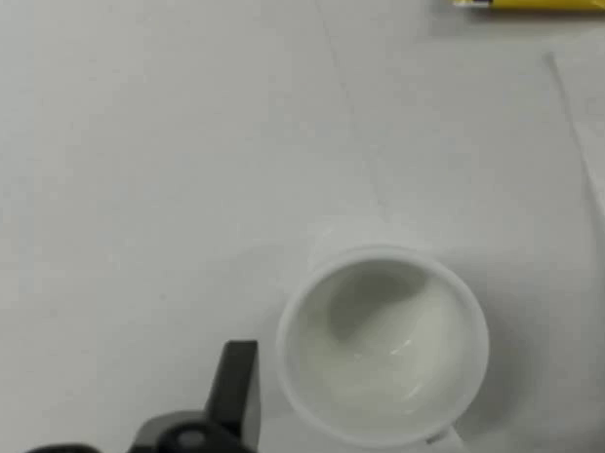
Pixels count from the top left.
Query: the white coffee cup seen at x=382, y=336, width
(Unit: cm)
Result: 7.2 cm.
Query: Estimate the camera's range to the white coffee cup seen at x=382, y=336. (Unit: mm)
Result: 260 mm.
